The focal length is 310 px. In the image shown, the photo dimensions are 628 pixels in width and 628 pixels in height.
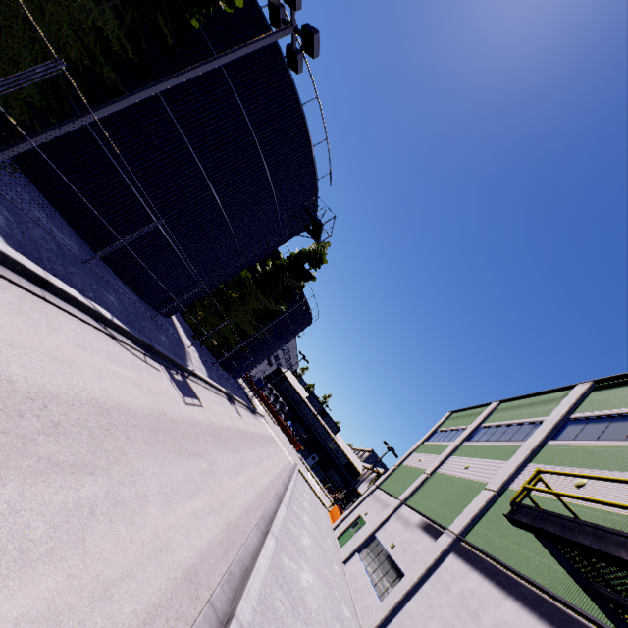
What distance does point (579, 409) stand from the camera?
568 inches

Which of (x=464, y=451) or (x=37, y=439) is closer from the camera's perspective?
(x=37, y=439)

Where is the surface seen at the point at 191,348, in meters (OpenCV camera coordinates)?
(-8.23, 2.35, 21.14)

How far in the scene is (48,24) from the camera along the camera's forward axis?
8.80 meters

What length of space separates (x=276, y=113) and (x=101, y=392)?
1508cm

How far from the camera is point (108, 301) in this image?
1110cm

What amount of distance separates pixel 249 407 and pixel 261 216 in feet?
66.0

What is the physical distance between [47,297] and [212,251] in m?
11.5

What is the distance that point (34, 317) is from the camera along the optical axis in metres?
5.90

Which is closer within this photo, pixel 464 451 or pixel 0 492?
pixel 0 492

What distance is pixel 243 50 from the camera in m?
9.69

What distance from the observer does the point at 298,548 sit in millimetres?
13188

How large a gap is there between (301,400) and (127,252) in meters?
62.5

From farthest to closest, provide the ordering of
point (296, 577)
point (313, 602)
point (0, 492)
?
1. point (296, 577)
2. point (313, 602)
3. point (0, 492)

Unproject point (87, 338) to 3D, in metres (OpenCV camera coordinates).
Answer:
(-5.39, 0.57, 7.48)

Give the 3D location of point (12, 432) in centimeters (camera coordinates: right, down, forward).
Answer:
(-355, 139, 370)

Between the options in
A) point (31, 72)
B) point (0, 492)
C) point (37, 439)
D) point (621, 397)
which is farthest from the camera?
point (621, 397)

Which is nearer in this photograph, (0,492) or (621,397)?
(0,492)

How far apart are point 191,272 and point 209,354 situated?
599 inches

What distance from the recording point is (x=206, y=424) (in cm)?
1223

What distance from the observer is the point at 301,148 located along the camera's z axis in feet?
56.5

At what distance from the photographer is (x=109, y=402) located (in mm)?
6312

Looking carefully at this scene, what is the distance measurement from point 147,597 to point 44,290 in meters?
6.29
